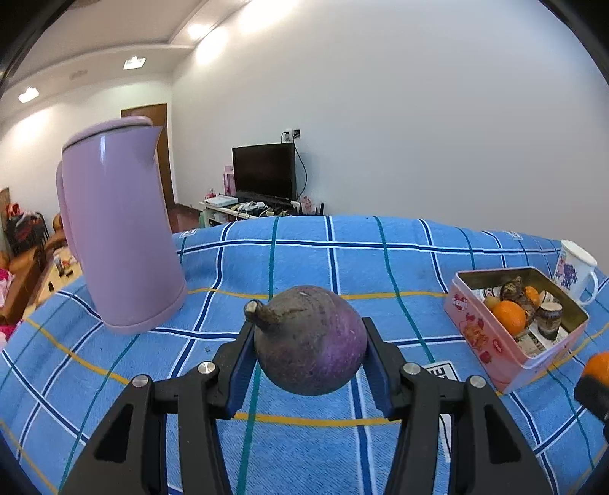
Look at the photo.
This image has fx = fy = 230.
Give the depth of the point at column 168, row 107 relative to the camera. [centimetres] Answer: 299.9
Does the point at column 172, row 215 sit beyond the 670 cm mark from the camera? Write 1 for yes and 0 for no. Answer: 0
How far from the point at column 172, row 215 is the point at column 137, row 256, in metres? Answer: 4.070
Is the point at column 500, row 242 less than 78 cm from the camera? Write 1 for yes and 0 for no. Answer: 1
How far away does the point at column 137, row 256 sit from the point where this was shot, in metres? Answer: 0.195
